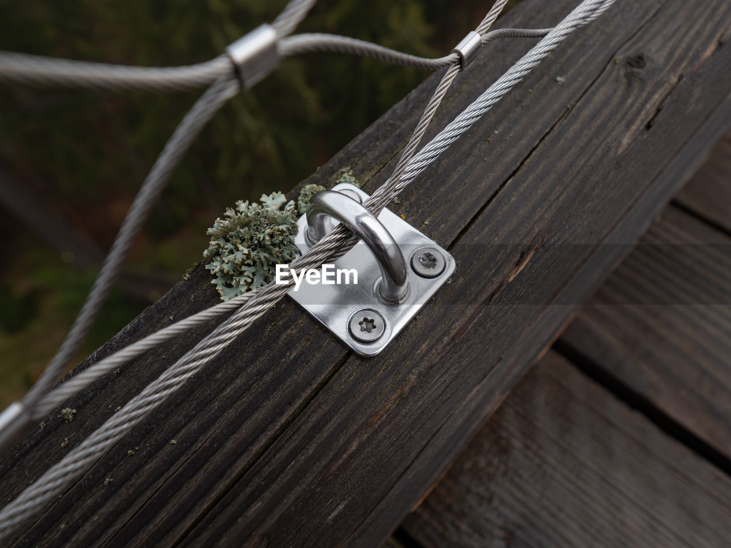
Input: what is distance of the spot at <728, 61> to the camera
(Unit: cm)
Output: 19.5 cm
Input: Report the depth difference of the gray-green lichen at <250, 244> with respect to the metal u-shaped loop at <363, 232>. (Unit: cm)
Output: 2.3 cm
Input: How much distance separates the camera from the cable crimp sleeve at <254, 55>? (Unit: cm)
Output: 9.7 cm
Input: Between the metal anchor plate and the spot at <691, 440>, which is further from where the shot was taken?
Output: the spot at <691, 440>
Input: If I'm looking through this camera, how far away is the spot at <374, 281>? (Unit: cm)
Output: 14.9 cm
Input: What distance is the spot at <260, 235> from the camera at? (Unit: cm)
Output: 14.7 cm
